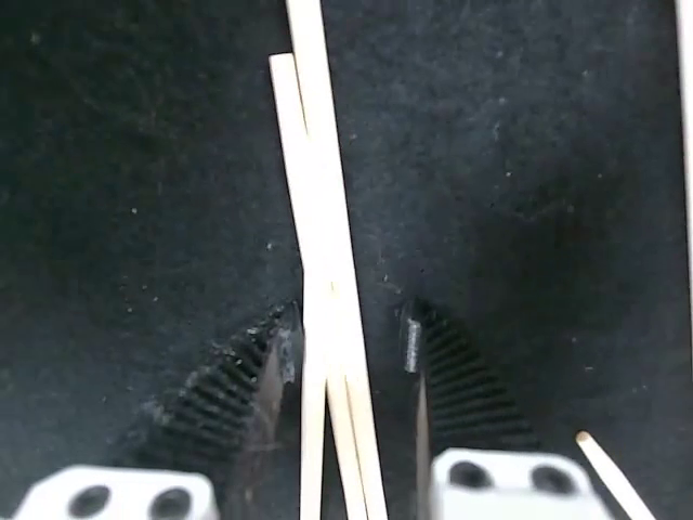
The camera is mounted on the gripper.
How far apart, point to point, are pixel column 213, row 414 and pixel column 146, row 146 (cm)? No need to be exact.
Around 5 cm, point to point.

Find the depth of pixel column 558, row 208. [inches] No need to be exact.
Estimated at 4 in.

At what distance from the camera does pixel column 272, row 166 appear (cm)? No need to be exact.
I'd estimate 10 cm.

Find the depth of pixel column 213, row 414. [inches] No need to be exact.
I'd say 4 in.

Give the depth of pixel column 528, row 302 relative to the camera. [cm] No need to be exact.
Maybe 12 cm.

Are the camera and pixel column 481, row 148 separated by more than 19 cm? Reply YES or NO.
NO.

